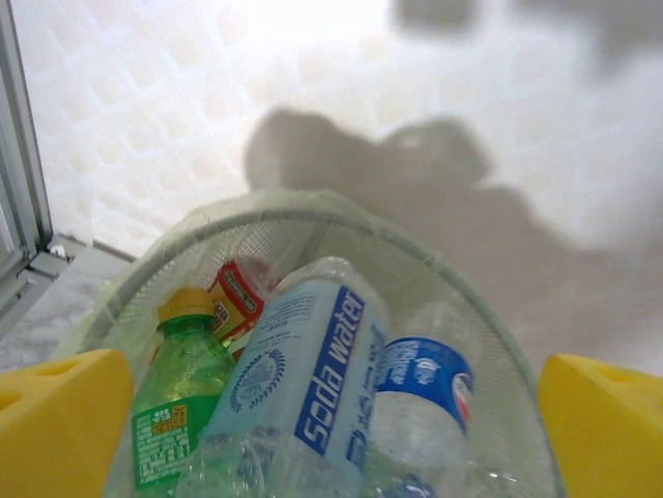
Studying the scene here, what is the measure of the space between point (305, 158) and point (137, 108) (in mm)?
151

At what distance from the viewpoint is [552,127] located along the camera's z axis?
282mm

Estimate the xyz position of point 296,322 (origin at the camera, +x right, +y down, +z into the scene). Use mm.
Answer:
(-15, 33, 182)

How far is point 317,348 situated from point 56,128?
0.365 m

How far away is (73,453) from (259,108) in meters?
0.287

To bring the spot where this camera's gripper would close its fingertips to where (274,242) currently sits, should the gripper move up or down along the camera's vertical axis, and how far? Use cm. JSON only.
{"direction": "up", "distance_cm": 3.3}

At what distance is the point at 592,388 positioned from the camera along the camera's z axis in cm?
7.6

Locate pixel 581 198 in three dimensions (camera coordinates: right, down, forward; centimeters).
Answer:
(19.8, -3.8, 31.7)

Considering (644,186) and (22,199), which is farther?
(22,199)

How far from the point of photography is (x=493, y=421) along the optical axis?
0.262 m

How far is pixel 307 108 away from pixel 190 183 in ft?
0.504

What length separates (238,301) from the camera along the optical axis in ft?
0.803

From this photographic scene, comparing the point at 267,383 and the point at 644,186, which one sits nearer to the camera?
the point at 267,383

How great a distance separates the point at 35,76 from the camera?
343 millimetres

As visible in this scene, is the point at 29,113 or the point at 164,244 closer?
the point at 164,244

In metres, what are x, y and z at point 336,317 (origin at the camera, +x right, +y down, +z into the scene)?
(0.003, 0.032, 0.186)

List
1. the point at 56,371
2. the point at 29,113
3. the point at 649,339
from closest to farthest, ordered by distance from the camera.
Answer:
the point at 56,371 < the point at 29,113 < the point at 649,339

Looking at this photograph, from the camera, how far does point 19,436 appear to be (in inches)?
2.54

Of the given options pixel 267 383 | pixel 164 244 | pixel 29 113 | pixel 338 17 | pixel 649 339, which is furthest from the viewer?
pixel 649 339

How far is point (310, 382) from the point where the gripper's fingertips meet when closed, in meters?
0.067

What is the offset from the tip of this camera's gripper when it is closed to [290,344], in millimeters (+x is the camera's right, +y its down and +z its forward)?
(-18, 11, 76)

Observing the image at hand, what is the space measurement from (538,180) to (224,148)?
0.262 meters

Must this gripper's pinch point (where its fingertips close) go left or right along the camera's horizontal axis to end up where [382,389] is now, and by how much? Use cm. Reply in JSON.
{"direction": "right", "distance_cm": 2.6}

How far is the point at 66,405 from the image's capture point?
75 mm

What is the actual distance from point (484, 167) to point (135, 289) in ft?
0.853

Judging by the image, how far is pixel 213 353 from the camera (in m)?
0.215

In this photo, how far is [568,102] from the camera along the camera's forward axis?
267 mm
